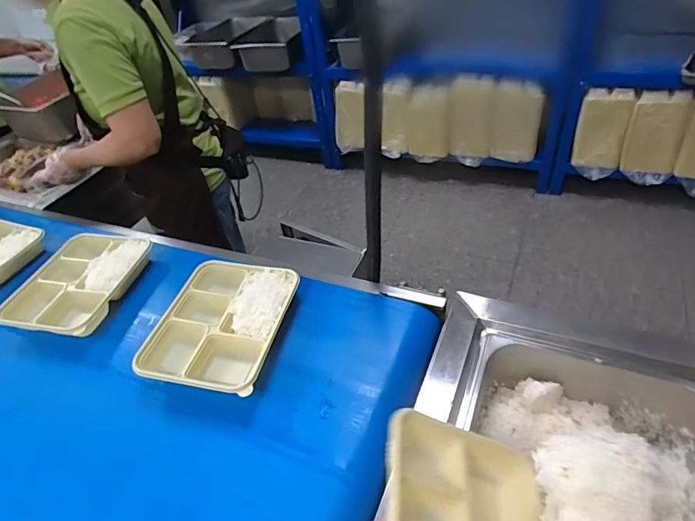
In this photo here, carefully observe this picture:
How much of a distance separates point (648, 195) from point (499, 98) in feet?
2.45

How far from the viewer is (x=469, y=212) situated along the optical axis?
2024 millimetres

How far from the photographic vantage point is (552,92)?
1832mm

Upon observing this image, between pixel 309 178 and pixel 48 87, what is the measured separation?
1284 millimetres

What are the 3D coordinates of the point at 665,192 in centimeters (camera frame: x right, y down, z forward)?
(130.9, -27.9, 184.8)

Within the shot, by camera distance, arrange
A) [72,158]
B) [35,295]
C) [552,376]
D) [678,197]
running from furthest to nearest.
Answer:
1. [678,197]
2. [72,158]
3. [35,295]
4. [552,376]

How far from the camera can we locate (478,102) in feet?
6.55

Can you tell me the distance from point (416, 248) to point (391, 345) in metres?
1.20

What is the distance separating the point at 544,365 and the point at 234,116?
2292 mm

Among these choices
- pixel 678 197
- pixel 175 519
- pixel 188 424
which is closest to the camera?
pixel 175 519

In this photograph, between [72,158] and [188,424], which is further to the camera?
[72,158]

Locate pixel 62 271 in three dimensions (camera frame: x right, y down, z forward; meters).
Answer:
(-0.572, 0.022, 0.871)

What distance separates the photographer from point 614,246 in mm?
1674

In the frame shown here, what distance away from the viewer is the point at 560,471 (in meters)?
0.44

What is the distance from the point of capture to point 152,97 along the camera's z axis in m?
0.95

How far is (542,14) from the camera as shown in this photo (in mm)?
2015

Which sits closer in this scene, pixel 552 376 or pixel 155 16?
pixel 552 376

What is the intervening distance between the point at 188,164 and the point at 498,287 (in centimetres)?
121.5

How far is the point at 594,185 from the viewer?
194.6cm

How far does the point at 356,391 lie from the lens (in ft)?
2.12

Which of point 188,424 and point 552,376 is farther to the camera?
point 552,376

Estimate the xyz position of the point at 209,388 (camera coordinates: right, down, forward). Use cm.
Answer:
(-20.0, 18.6, 63.2)

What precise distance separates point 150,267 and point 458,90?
1636 mm
